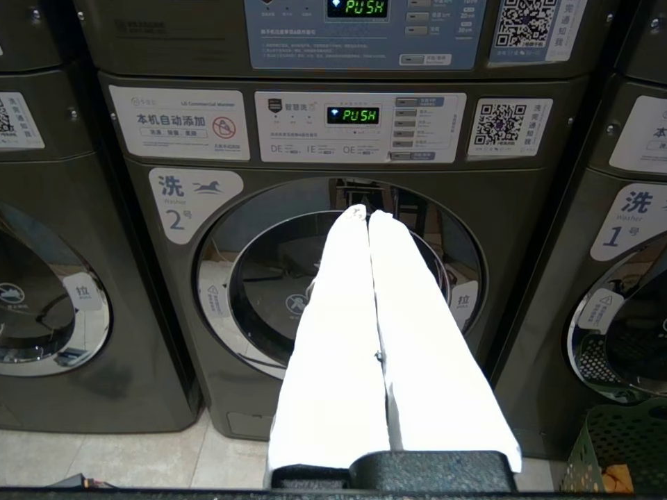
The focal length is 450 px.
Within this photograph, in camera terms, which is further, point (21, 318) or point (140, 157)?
point (21, 318)

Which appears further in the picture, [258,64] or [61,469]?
[61,469]

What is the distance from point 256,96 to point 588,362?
0.816m

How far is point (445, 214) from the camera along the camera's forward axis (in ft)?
2.427

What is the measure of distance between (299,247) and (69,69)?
1.408 feet

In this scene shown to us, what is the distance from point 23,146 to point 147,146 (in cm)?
19.3

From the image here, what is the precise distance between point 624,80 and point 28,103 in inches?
31.90

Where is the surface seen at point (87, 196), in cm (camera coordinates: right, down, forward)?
(-40.6, -8.9, 74.9)

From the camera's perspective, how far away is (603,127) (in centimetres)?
64.5

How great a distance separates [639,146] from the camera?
63.3 cm

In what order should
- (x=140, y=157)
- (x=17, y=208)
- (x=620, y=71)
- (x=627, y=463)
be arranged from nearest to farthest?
(x=620, y=71)
(x=140, y=157)
(x=17, y=208)
(x=627, y=463)

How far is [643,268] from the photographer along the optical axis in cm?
76.5

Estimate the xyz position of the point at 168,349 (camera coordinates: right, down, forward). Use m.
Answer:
(-0.386, 0.233, 1.066)

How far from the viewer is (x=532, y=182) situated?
0.703 m

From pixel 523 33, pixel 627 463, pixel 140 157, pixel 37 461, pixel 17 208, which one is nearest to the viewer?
pixel 523 33

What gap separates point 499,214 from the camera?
0.740 meters

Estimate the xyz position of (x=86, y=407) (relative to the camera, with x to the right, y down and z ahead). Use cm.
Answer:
(-63.3, 40.5, 115.7)

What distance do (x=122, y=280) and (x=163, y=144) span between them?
1.120ft

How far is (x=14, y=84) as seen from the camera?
2.028ft

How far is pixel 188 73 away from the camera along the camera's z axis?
23.24 inches

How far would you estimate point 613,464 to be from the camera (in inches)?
43.70

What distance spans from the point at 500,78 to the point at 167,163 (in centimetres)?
48.1

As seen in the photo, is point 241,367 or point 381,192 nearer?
point 381,192
